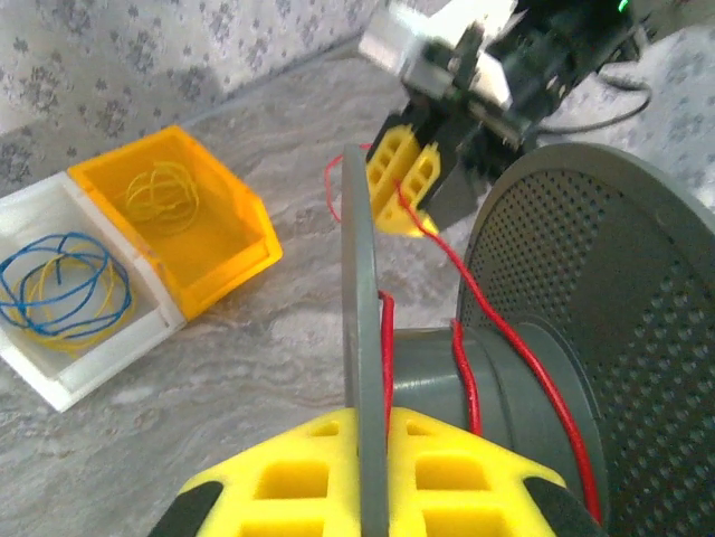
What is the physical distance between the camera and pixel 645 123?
68.0cm

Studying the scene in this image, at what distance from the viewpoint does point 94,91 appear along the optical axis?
1.584 feet

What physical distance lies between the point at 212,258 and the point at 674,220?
45.4 centimetres

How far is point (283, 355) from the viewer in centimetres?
44.2

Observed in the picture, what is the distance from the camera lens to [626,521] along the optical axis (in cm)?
10.2

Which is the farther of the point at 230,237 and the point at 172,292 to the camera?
the point at 230,237

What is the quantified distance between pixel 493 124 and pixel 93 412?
396 millimetres

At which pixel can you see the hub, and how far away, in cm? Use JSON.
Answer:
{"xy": [513, 380], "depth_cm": 11.7}

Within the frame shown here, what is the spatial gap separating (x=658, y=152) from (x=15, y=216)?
0.855 metres

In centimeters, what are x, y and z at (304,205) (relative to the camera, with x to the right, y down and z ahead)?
(-7.4, -8.0, 55.2)

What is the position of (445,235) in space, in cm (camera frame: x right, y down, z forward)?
(10.6, -4.4, 56.9)

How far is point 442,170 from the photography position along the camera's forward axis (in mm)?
253

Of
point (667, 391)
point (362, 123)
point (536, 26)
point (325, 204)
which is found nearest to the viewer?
point (667, 391)

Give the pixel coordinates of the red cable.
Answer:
(469,280)

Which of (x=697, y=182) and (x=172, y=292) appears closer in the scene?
(x=172, y=292)

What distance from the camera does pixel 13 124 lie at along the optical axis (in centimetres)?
43.9

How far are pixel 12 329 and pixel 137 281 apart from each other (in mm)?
99

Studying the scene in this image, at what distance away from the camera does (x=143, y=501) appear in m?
0.353

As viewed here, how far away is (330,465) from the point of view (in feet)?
0.227
